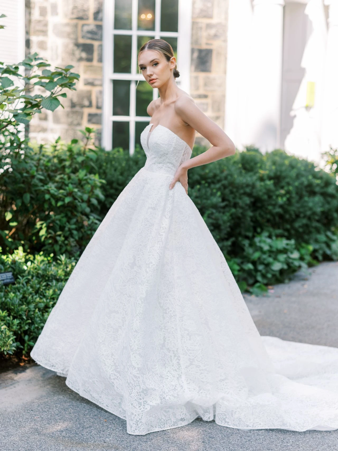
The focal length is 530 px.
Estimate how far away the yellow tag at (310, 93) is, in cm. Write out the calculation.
Edge pixels: (311, 81), (309, 108)
Real size ~ 38.9 cm
Size in the image = sqrt((311 - 309)**2 + (108 - 81)**2) = 27 px
Depth = focal length * real size / size in the image = 530 * 38.9 / 27 = 763.6 cm
